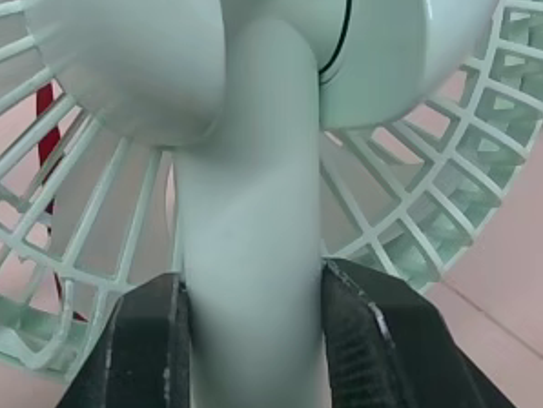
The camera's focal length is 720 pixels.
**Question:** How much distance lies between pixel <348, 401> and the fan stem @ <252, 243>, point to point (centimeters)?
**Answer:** 2.1 centimeters.

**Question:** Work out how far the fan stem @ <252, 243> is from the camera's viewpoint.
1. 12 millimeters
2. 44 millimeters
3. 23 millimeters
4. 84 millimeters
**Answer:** 4. 84 millimeters

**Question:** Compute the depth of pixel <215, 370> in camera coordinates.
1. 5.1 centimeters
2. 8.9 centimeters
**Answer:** 2. 8.9 centimeters

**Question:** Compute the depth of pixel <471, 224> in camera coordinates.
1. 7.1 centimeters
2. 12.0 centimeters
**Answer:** 2. 12.0 centimeters

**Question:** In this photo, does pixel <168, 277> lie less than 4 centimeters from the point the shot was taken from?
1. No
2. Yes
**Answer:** 1. No

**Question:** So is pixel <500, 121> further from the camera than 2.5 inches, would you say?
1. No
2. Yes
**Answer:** 2. Yes

